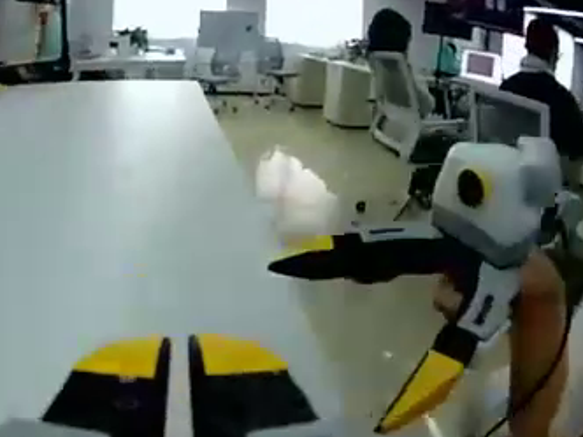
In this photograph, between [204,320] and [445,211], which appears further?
[204,320]

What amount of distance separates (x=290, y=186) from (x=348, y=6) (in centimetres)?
472.5

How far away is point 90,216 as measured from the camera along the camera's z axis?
393mm

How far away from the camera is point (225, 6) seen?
5.173 m

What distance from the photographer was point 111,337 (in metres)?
0.247

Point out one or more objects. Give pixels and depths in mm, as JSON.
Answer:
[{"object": "long table", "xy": [28, 200], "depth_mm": 398}]

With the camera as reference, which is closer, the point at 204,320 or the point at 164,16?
the point at 204,320

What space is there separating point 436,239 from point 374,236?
0.047 meters

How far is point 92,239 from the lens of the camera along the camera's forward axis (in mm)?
354

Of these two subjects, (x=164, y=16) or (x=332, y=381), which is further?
(x=164, y=16)

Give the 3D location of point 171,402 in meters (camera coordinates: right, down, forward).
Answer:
(-0.069, 0.123, 0.210)

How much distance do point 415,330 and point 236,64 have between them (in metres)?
4.826

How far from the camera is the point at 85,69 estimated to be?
237.8 centimetres

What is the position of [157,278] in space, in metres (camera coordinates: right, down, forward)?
(-0.121, 0.058, 0.323)

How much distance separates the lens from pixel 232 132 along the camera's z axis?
3870 millimetres

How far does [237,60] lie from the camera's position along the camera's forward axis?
17.209ft

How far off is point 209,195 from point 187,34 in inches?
224.49

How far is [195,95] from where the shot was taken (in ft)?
3.892
